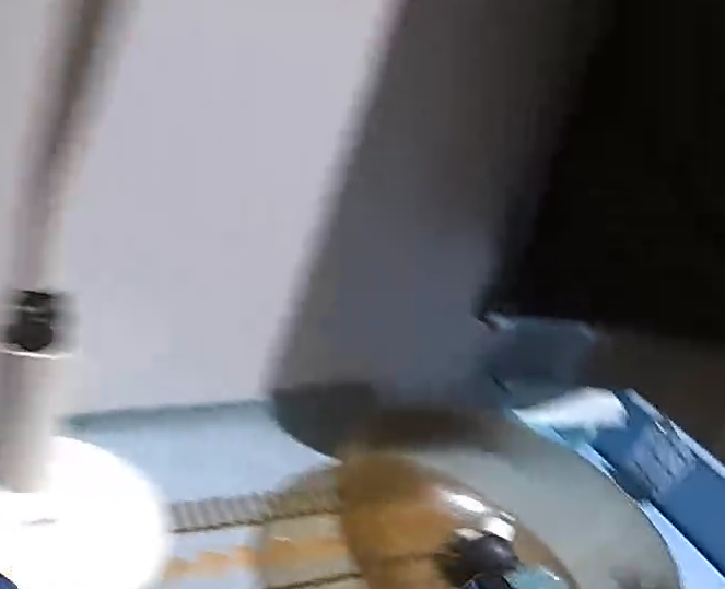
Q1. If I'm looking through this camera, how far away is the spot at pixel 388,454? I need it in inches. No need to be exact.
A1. 19 in

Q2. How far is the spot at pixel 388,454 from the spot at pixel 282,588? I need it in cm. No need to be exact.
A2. 13 cm

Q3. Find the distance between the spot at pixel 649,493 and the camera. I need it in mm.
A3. 678 mm

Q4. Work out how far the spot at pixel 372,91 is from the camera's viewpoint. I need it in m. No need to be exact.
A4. 0.47 m

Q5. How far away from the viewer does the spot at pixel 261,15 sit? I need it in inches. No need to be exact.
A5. 16 in

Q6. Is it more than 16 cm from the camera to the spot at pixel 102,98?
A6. Yes

